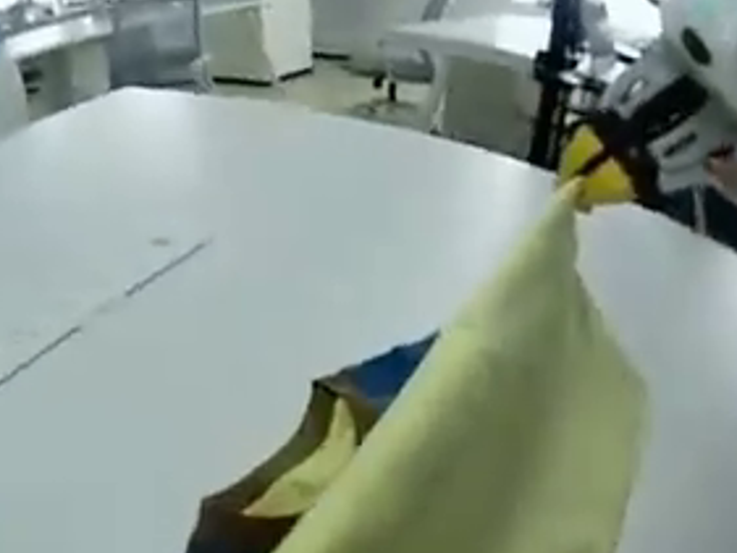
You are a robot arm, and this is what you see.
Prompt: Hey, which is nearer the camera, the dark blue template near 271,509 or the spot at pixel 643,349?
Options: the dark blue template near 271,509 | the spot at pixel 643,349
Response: the dark blue template near 271,509

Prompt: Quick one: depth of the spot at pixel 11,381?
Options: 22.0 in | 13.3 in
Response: 13.3 in

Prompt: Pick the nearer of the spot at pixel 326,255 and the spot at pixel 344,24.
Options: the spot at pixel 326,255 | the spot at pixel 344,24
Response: the spot at pixel 326,255

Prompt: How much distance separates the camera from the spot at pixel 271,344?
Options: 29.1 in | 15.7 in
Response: 15.7 in

